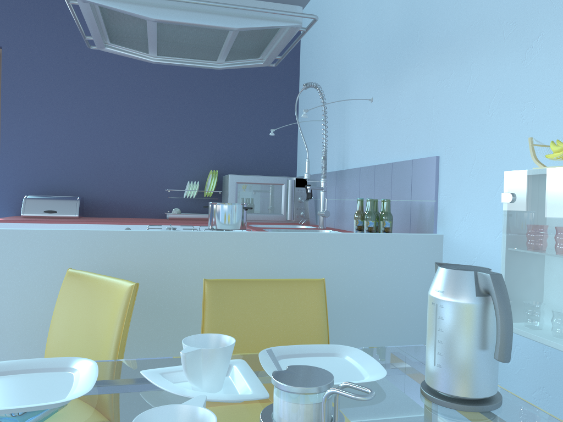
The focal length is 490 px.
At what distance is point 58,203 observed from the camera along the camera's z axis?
11.1 feet

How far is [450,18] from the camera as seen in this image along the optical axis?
196cm

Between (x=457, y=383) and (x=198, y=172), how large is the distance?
3.30 metres

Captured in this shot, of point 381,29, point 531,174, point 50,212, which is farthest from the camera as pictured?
point 50,212

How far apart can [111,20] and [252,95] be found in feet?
7.07

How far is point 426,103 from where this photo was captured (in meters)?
2.12

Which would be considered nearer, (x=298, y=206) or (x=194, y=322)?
(x=194, y=322)

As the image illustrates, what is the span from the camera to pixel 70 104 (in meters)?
3.65

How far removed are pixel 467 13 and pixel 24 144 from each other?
3.13m

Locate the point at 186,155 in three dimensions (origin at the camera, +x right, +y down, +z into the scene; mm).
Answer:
(-757, -439, 3869)

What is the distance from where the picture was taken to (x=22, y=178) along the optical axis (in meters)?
3.58

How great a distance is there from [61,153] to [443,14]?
9.37 ft

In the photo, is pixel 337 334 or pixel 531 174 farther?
pixel 337 334

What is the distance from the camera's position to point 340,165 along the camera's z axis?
10.2 ft

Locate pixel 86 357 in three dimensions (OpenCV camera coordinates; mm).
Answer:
(-514, 385, 1282)

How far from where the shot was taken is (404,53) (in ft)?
7.63

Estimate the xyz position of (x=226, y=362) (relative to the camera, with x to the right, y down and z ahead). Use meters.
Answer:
(-0.09, 0.25, 0.82)

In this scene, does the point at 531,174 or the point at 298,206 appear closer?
the point at 531,174

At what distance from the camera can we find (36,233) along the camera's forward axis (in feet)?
5.26

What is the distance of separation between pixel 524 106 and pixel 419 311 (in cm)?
87

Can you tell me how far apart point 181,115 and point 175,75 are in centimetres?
32

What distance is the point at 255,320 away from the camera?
1.32 metres

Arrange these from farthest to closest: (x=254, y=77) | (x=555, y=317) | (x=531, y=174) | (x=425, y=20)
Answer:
(x=254, y=77), (x=425, y=20), (x=531, y=174), (x=555, y=317)
